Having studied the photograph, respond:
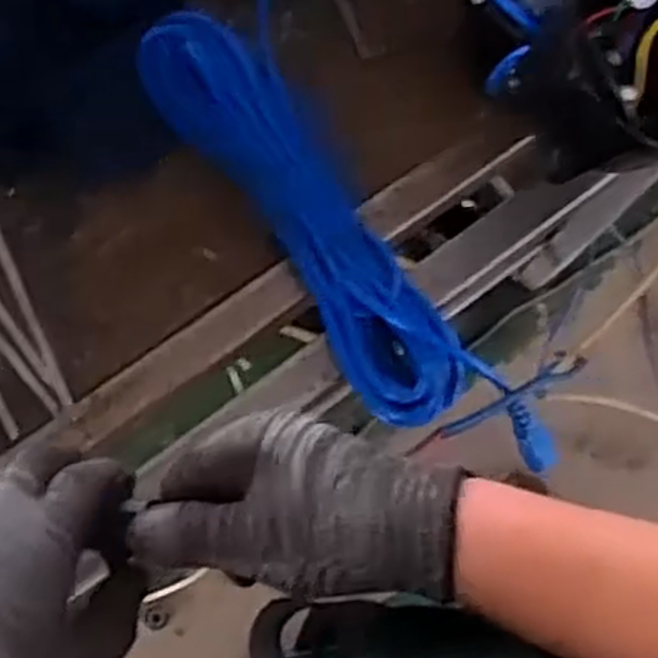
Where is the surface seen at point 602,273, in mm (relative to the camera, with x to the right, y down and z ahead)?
(454, -94, 1600)

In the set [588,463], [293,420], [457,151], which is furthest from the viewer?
[588,463]

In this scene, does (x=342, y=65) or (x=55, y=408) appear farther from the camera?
(x=342, y=65)

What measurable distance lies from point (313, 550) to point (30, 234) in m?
0.421

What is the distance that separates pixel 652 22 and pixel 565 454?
1.122 metres

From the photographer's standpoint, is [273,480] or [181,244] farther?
[181,244]

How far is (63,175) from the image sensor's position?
2.408ft

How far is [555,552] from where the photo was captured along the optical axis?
1.300ft

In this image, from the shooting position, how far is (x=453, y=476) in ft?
1.396

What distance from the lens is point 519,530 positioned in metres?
0.404

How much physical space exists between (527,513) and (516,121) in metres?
0.437

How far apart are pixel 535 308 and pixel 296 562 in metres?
1.252

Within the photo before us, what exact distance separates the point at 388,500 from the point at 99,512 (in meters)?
0.139

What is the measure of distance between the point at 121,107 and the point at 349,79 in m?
0.199

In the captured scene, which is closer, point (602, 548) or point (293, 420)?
point (602, 548)

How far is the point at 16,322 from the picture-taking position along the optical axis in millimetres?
712

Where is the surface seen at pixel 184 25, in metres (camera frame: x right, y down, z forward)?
(-0.111, -0.234, 0.710)

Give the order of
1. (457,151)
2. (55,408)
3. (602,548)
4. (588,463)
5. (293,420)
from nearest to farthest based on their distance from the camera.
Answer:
1. (602,548)
2. (293,420)
3. (55,408)
4. (457,151)
5. (588,463)

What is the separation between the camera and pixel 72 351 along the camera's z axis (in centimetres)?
71.3

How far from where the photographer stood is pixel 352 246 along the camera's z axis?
0.704 m

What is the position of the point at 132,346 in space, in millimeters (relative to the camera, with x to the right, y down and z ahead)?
(-148, 13, 718)

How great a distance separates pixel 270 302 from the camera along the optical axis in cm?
73.9

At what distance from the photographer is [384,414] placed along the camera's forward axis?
68.8cm
